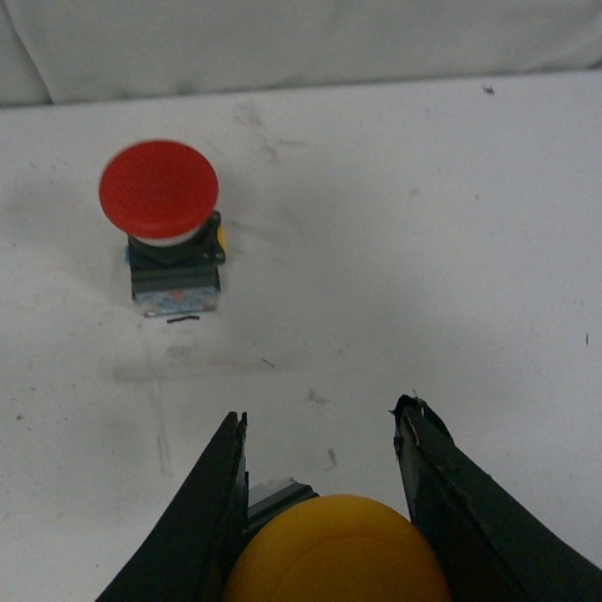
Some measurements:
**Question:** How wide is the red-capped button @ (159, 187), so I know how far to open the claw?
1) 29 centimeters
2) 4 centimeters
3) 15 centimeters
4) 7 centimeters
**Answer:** 2

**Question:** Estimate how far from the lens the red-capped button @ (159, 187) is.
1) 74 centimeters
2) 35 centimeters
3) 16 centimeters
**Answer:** 3

